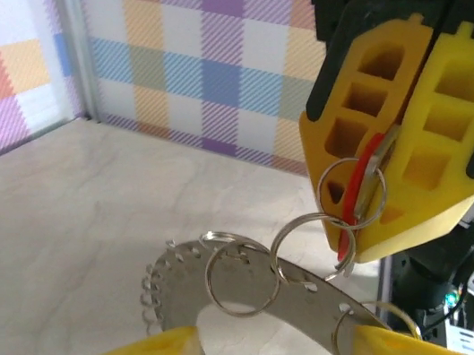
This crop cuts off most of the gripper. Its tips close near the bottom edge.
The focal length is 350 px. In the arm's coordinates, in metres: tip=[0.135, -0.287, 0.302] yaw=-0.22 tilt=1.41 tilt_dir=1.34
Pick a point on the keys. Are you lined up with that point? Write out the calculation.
Keys: pixel (367, 171)
Spot straight below the gripper: below the picture
Offset right in the picture ≈ 0.019 m
Offset up in the picture ≈ 0.022 m
Picture right, in the arm's axes = (cos(yaw), sin(yaw)) = (cos(-0.22), sin(-0.22)) = (0.976, -0.218)
Picture up, in the arm's axes = (-sin(yaw), cos(yaw)) = (0.218, 0.976)
Move = offset right · picture right + offset up · picture up = 0.019 · (0.976, -0.218) + 0.022 · (0.218, 0.976) = (0.023, 0.017) m
Target = tip + move = (0.135, -0.287) + (0.023, 0.017) = (0.158, -0.270) m
Length of the move = √(0.023² + 0.017²) = 0.029 m
Lined up (within 0.02 m)? 0.029 ≥ 0.02, so no
